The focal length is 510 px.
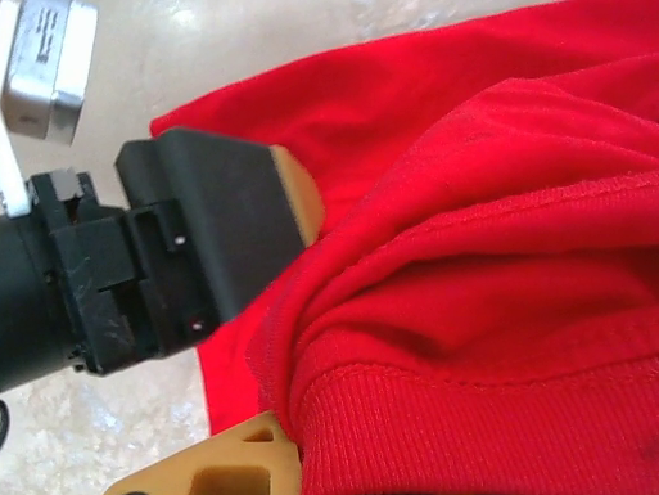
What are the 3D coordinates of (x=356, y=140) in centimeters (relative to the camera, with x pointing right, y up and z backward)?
(1.2, 4.9, -23.2)

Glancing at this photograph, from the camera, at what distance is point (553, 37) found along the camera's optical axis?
210 mm

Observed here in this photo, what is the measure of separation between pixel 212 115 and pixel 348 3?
0.086 metres

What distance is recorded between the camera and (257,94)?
0.792 ft

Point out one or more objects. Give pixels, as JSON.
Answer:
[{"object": "ribbed collar band", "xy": [518, 441]}]

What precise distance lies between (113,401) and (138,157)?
189mm

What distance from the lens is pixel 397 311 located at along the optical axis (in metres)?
0.073

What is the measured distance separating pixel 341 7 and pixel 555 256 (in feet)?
0.691

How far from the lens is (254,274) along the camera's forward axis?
15.4 centimetres

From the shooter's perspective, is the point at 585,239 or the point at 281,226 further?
the point at 281,226

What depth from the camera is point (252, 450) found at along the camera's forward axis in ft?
0.245

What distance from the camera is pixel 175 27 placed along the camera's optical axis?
0.274 metres

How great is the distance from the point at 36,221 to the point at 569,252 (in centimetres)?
14.7

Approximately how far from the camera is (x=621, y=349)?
7.0 centimetres

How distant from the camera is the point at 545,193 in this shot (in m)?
0.076

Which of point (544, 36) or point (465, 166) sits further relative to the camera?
point (544, 36)

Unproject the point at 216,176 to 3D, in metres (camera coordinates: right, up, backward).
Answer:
(-0.035, 0.022, -0.153)

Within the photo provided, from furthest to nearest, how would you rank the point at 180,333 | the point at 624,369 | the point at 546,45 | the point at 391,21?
the point at 391,21
the point at 546,45
the point at 180,333
the point at 624,369
